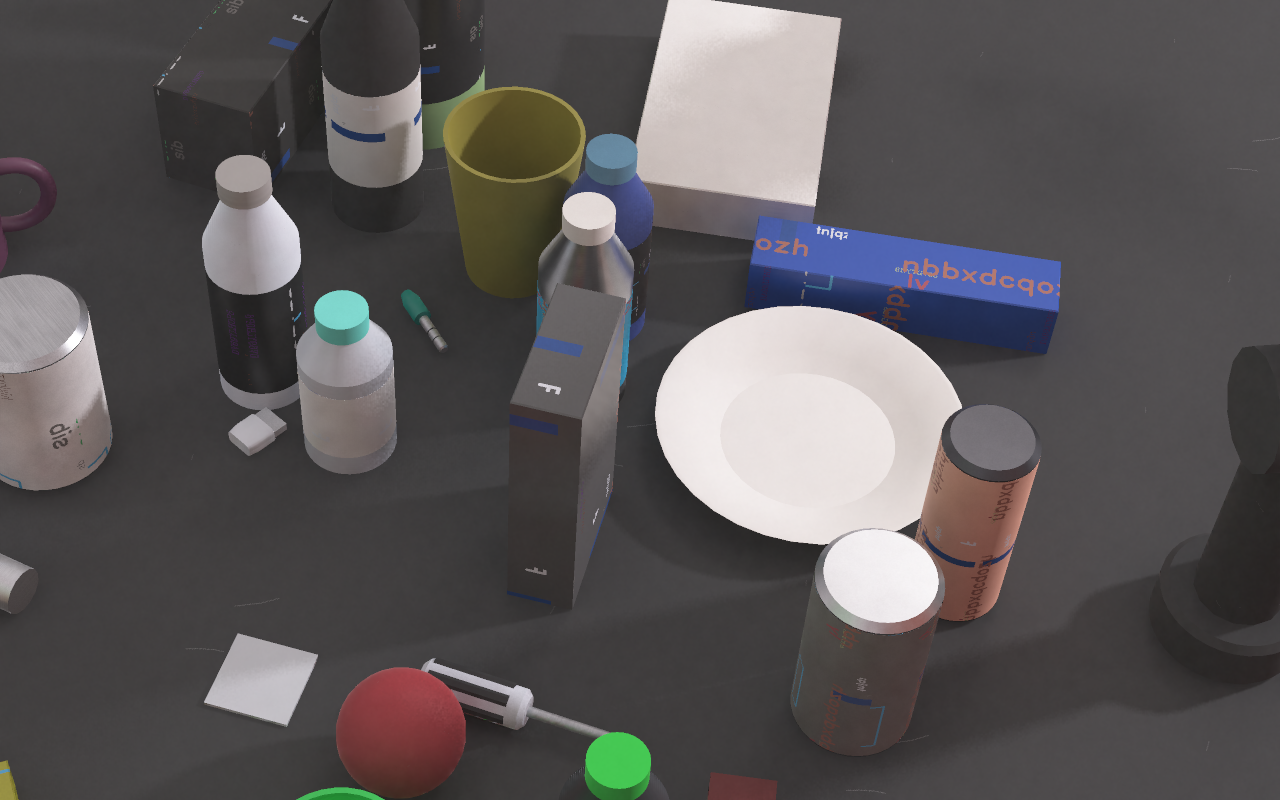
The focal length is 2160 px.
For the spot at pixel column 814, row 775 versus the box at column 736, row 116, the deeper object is the box at column 736, row 116.
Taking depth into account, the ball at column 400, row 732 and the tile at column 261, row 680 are 0.12 m apart.
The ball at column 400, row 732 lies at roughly 1.08 m from the camera.
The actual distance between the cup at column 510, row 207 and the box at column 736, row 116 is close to 0.21 m.
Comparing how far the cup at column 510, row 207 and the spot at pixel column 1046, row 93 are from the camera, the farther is the spot at pixel column 1046, row 93.
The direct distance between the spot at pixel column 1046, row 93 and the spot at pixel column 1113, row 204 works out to 0.12 m.
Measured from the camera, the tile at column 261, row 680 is 1.17 m away.
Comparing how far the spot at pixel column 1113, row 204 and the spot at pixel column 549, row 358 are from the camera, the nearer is the spot at pixel column 549, row 358.
